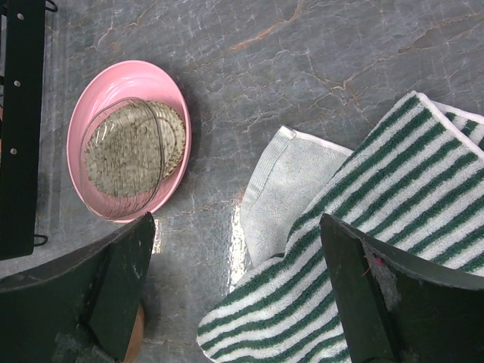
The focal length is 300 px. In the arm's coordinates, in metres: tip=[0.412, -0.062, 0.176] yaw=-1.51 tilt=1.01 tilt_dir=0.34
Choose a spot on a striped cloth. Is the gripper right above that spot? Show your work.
Striped cloth: pixel (409, 188)
Going straight down, the gripper lands at: (298, 215)
Offset right in the image ≈ 0.095 m
Offset up in the image ≈ 0.023 m
Image right, in the arm's axes = (cos(yaw), sin(yaw)) = (cos(-1.51), sin(-1.51)) = (0.061, -0.998)
Image up, in the arm's axes = (-sin(yaw), cos(yaw)) = (0.998, 0.061)
Move = offset right * image right + offset up * image up = 0.095 * (0.061, -0.998) + 0.023 * (0.998, 0.061) = (0.029, -0.093) m
Target = tip + move = (0.412, -0.062) + (0.029, -0.093) = (0.441, -0.155) m
Length of the move = sqrt(0.029^2 + (-0.093)^2) = 0.097 m
Lined up (within 0.02 m)? 0.097 >= 0.02, so no
